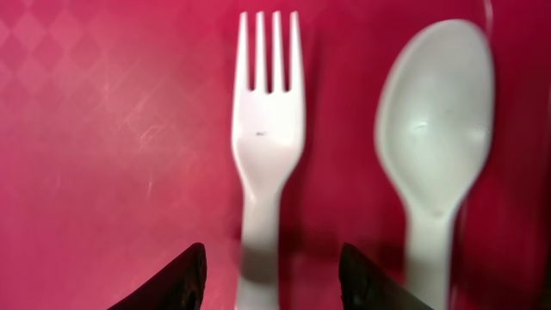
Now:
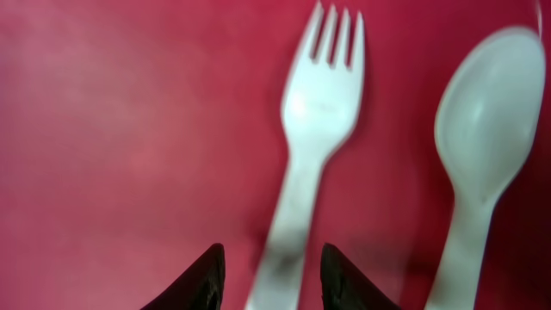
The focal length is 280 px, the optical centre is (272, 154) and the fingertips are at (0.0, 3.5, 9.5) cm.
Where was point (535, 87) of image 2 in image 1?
[482, 82]
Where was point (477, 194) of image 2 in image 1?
[431, 209]
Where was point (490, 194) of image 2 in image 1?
[445, 206]
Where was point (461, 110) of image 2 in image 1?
[403, 120]
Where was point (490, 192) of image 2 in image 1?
[444, 205]
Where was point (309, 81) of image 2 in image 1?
[253, 109]
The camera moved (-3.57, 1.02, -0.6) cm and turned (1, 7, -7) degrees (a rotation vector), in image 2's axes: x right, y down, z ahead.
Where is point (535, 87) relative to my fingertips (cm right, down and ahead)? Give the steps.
In image 1: (482, 82)
Lens distortion: small
With the camera's turn undone = (482, 82) rotated by (-1, -7, 7) degrees = (438, 115)
Disparity in x = 438 - 535 = -97 px
Pixels from centre = 438 - 272 = 166 px
Depth = (focal length · move right - pixels from centre · move ahead) / disparity = (280 · (-3.57) - 166 · (-0.6)) / (-97) = (-999.6 - (-99.6)) / (-97) = -900 / (-97) = 9.3 cm
Right of the camera = (x - centre x) · depth / focal length = (535 - 272) · 9.3 / 280 = 8.7 cm
Down from the camera = (y - centre y) · depth / focal length = (87 - 154) · 9.3 / 280 = -2.2 cm
Offset = (right, down, depth) - fingertips = (8.7, -2.2, 9.3) - (0.0, 3.5, 9.5) = (8.7, -5.7, -0.2) cm
If I closed now, would that point be between the fingertips? no
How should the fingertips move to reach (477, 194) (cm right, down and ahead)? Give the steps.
In image 1: (431, 209)
Lens distortion: small
With the camera's turn undone = (431, 209) rotated by (-1, -7, 7) degrees = (382, 227)
Disparity in x = 382 - 477 = -95 px
Pixels from centre = 382 - 272 = 110 px
Depth = (focal length · move right - pixels from centre · move ahead) / disparity = (280 · (-3.57) - 110 · (-0.6)) / (-95) = (-999.6 - (-66)) / (-95) = -933.6 / (-95) = 9.8 cm
Right of the camera = (x - centre x) · depth / focal length = (477 - 272) · 9.8 / 280 = 7.2 cm
Down from the camera = (y - centre y) · depth / focal length = (194 - 154) · 9.8 / 280 = 1.4 cm
Offset = (right, down, depth) - fingertips = (7.2, 1.4, 9.8) - (0.0, 3.5, 9.5) = (7.2, -2.1, 0.3) cm
If I closed now, would that point be between the fingertips? no
